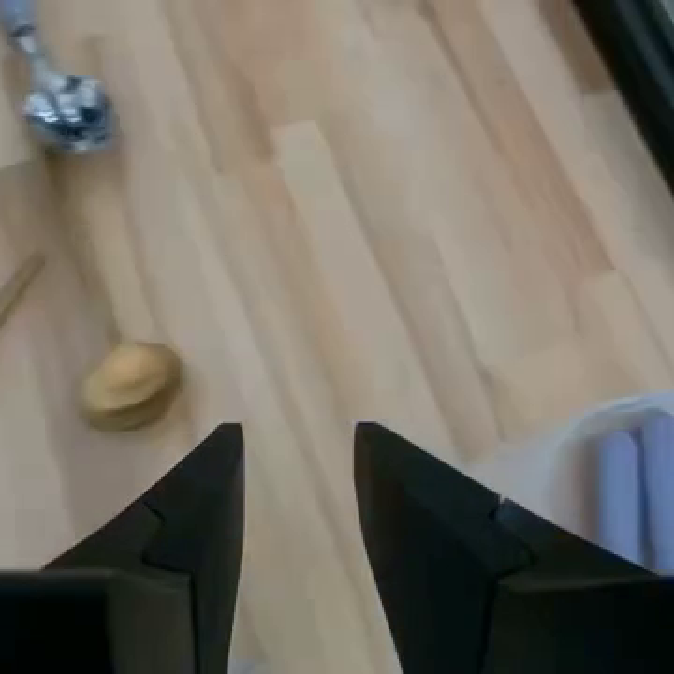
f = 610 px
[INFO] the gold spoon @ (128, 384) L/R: left
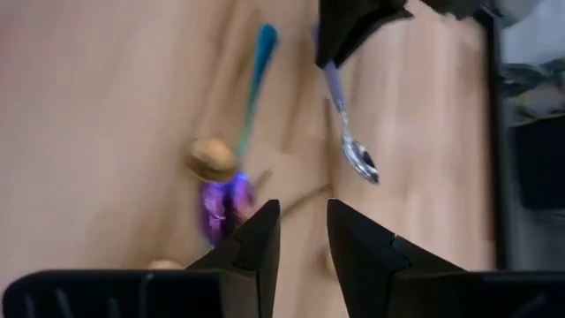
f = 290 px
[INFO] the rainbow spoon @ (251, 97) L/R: left
